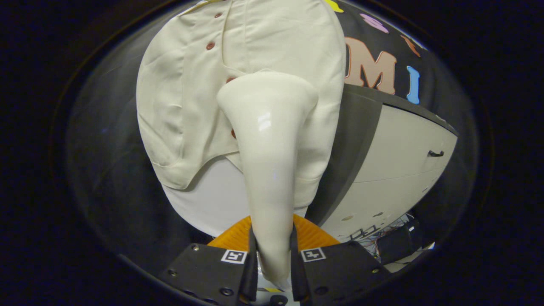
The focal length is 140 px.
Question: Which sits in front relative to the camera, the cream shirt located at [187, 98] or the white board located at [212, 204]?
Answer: The cream shirt is in front.

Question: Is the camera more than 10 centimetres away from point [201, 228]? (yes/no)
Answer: Yes

